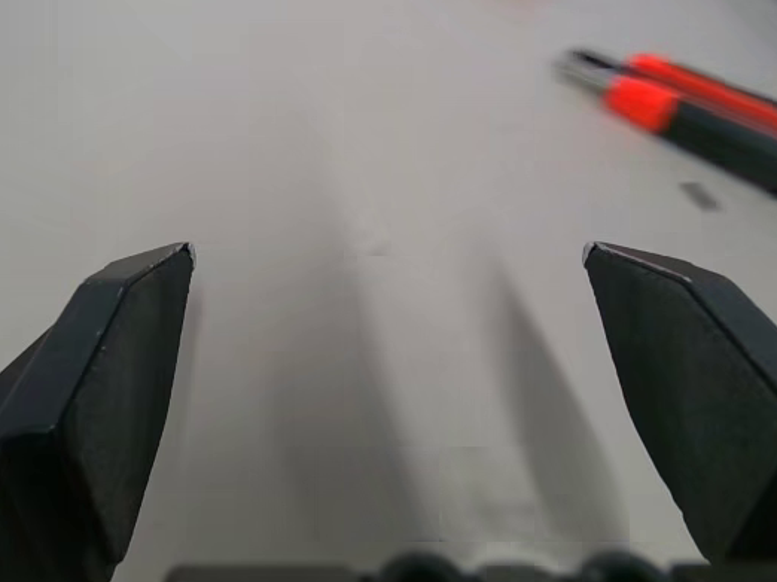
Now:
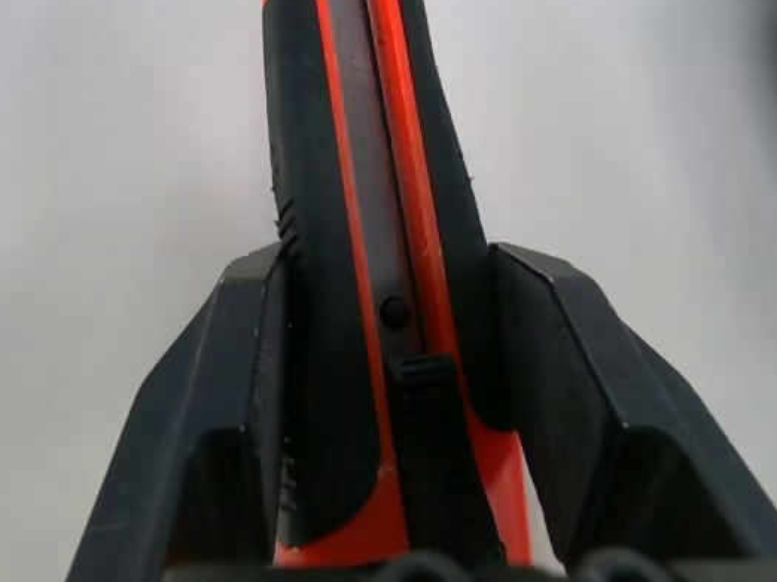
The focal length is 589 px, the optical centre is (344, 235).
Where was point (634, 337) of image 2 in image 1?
on the gripper
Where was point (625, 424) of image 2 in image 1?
on the gripper
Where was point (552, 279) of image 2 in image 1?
on the gripper
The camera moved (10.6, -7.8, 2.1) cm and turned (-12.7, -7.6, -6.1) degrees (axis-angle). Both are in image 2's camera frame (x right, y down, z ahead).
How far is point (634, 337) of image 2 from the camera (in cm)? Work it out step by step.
In image 1: it moves with the camera, so can't triangulate
Depth by eye ≈ 6.7 cm
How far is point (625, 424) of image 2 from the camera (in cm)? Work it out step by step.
In image 1: it moves with the camera, so can't triangulate
Depth by eye ≈ 5.9 cm
